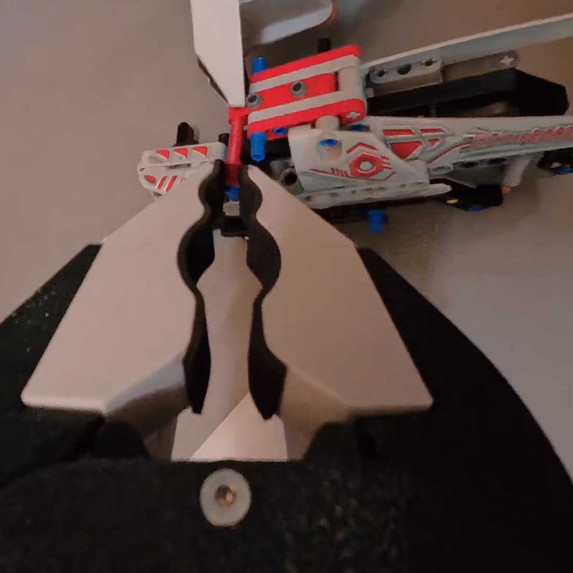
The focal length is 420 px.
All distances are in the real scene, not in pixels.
[INFO] distance from pixel (110,134) to pixel (130,229): 20.0 centimeters
[INFO] distance from camera to pixel (110,134): 25.6 centimeters
[INFO] dist pixel (140,421) to pixel (340,182): 10.0 centimeters
[INFO] straight-line distance pixel (21,230) to pixel (177,128): 12.9 centimeters
[INFO] shallower of pixel (177,128) and pixel (340,182): Pixel (340,182)
[INFO] measured depth of pixel (140,421): 7.0 centimeters
